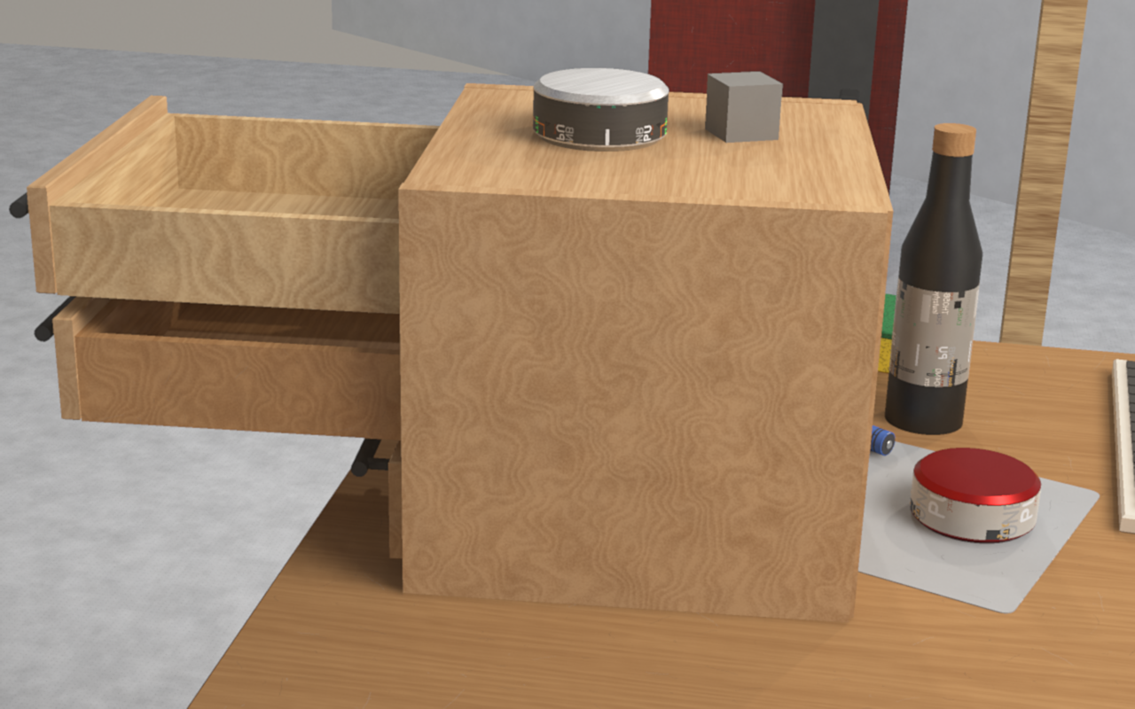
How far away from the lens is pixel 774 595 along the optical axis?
41.73 inches

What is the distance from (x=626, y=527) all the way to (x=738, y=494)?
71 millimetres

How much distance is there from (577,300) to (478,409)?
0.300ft

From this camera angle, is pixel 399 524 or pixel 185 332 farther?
pixel 185 332

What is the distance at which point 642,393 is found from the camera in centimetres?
101.9

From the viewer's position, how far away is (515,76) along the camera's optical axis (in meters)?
5.896

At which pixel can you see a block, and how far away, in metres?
[743,106], 1.097 metres

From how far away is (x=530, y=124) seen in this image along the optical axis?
44.63 inches

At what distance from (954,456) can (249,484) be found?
1.929 m

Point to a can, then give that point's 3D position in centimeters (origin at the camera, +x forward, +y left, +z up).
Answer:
(974, 495), at (115.1, -26.8, -9.3)

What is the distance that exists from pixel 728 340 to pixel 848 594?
0.179m

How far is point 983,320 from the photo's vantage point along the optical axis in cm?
379.2

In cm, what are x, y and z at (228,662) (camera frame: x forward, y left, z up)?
(100.4, 19.5, -17.7)

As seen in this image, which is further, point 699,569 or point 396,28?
point 396,28

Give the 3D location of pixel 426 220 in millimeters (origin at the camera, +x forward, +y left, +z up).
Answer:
(992, 80, 76)

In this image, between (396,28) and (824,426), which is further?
(396,28)

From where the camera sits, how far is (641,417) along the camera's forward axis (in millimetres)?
1025

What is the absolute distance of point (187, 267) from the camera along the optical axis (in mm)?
1037

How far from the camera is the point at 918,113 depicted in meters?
4.767
